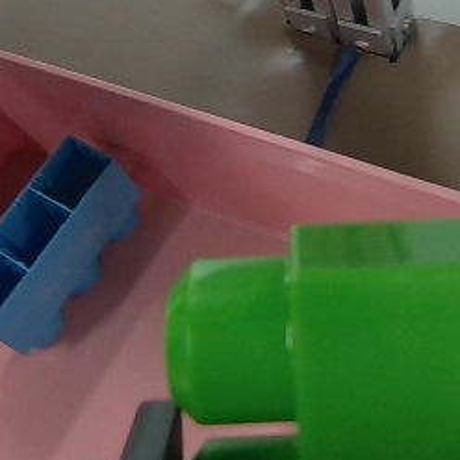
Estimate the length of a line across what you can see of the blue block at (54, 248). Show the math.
Actual size ≈ 5.6 cm
Endpoints: (4, 214), (97, 278)
Size in pixels = √((97 - 4)² + (278 - 214)²) = 113 px
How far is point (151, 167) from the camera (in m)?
0.430
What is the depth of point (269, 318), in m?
0.137
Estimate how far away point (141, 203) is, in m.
0.459
